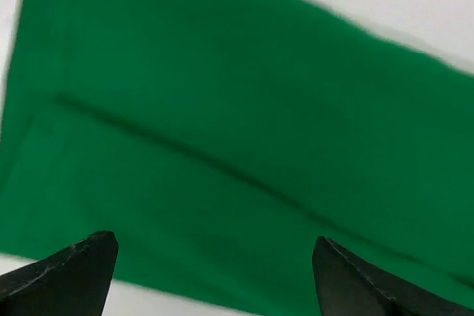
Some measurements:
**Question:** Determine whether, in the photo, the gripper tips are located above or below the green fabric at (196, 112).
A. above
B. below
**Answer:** B. below

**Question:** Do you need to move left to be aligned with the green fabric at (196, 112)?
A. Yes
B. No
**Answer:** A. Yes

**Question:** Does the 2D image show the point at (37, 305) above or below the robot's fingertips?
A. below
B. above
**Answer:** A. below

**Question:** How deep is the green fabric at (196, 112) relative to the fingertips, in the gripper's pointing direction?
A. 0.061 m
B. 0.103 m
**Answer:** B. 0.103 m

